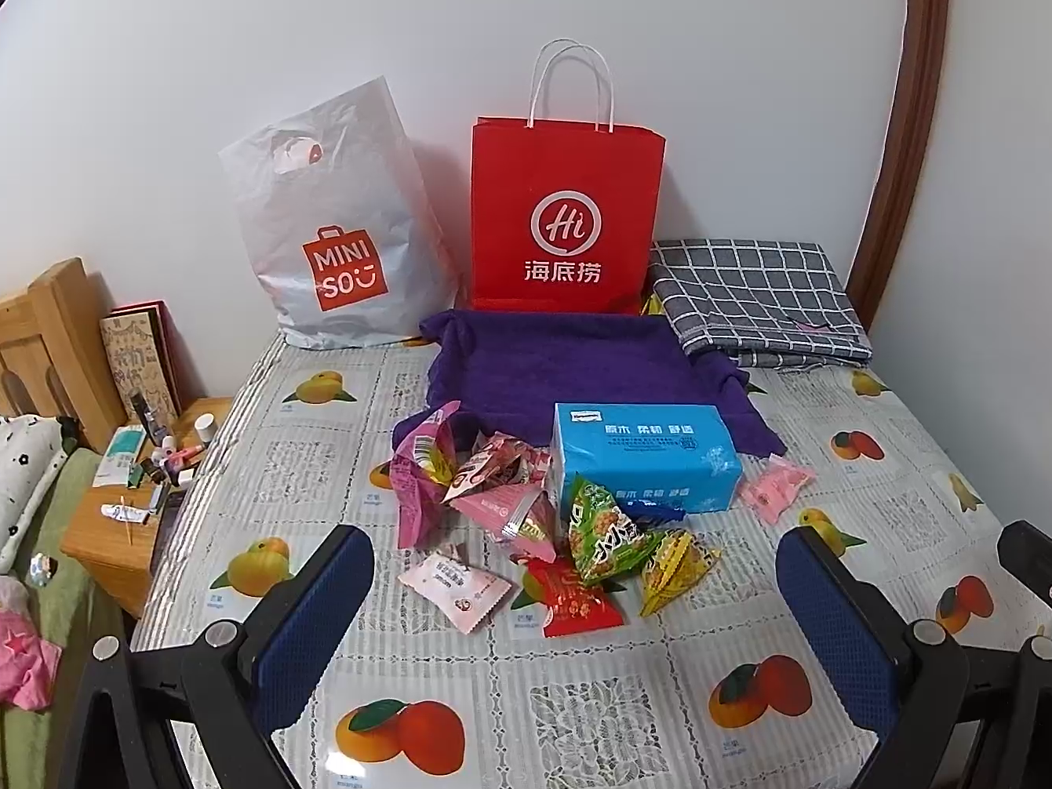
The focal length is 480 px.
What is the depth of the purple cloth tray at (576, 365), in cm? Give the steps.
Actual size ≈ 35.8 cm
Edges: (427, 379), (749, 387)
Apparent size = sqrt((749 - 427)^2 + (387 - 379)^2) = 322 px
Distance = focal length * actual size / apparent size = 480 * 35.8 / 322 = 53.4 cm
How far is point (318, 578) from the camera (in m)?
0.08
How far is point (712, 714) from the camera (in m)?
0.27
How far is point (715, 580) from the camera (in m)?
0.36
